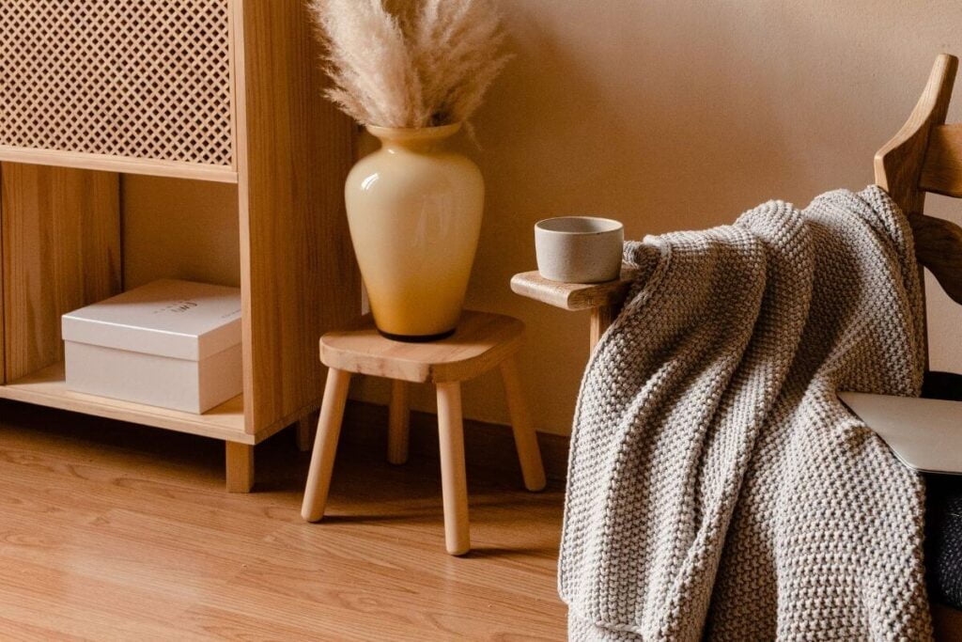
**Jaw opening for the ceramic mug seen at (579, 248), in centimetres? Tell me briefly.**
The breadth of the ceramic mug seen at (579, 248) is about 11 cm.

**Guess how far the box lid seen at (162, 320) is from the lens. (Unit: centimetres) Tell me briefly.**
The depth of the box lid seen at (162, 320) is 316 cm.

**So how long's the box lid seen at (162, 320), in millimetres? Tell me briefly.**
End to end, the box lid seen at (162, 320) spans about 319 mm.

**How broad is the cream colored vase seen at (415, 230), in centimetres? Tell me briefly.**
The width across the cream colored vase seen at (415, 230) works out to 21 cm.

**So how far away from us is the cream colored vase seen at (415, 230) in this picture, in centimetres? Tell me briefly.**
The cream colored vase seen at (415, 230) appears at a camera distance of 287 cm.

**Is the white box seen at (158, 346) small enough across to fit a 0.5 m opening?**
Yep

